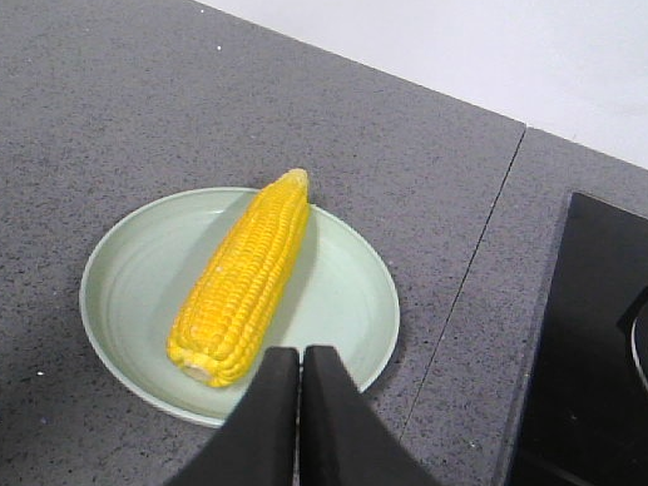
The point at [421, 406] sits 0.375 meters from the camera.
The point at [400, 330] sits 0.418 meters from the camera.
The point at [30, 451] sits 0.309 meters from the camera.
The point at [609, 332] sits 0.448 meters from the camera.
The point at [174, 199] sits 0.431 meters from the camera.
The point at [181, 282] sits 0.402 meters from the camera.
